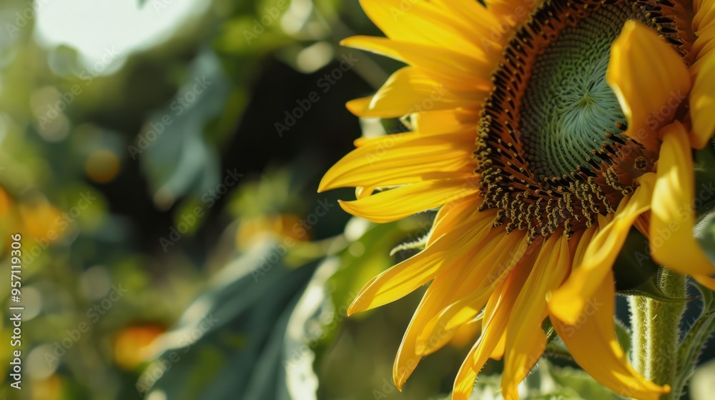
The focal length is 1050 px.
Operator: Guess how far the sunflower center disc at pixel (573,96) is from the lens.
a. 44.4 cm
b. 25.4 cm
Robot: a
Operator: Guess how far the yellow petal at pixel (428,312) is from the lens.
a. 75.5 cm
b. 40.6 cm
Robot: b
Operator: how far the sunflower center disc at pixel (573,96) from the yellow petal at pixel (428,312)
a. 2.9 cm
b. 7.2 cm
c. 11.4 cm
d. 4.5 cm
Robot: c
